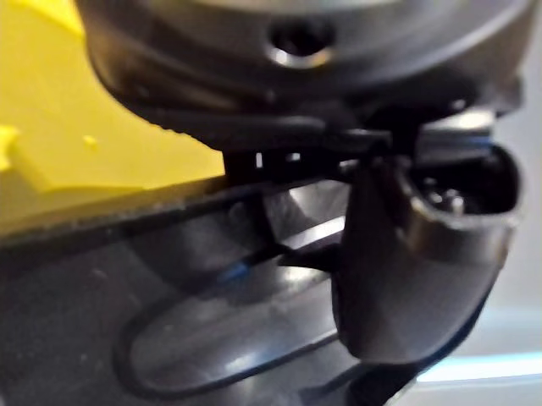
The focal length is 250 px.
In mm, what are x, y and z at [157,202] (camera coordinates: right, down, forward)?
(-38, -4, 78)

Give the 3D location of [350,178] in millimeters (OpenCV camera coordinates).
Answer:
(20, -11, 73)

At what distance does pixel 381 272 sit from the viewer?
59mm

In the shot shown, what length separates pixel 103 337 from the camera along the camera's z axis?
7.8 cm

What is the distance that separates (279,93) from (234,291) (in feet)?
0.255

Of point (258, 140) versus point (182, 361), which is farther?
point (182, 361)

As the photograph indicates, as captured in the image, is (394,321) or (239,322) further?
(239,322)

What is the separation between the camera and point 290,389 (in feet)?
0.354

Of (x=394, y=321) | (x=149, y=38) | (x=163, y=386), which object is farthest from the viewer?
(x=163, y=386)

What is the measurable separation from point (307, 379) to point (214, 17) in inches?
4.93

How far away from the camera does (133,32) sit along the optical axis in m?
0.041

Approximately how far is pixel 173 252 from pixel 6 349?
1.99 inches

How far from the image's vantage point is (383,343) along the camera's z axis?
0.235ft

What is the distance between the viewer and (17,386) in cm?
7.3

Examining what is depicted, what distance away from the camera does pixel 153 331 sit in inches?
3.48

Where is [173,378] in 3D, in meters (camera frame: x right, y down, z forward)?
(-0.041, 0.062, 0.096)

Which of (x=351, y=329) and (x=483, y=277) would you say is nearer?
(x=483, y=277)

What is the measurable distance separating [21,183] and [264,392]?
15.1cm

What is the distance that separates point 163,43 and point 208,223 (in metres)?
0.055

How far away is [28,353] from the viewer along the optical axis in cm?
7.0

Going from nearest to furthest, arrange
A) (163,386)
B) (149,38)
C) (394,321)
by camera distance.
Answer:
(149,38) → (394,321) → (163,386)

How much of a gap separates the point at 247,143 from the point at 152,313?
6.7cm

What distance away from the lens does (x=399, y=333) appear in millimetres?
67
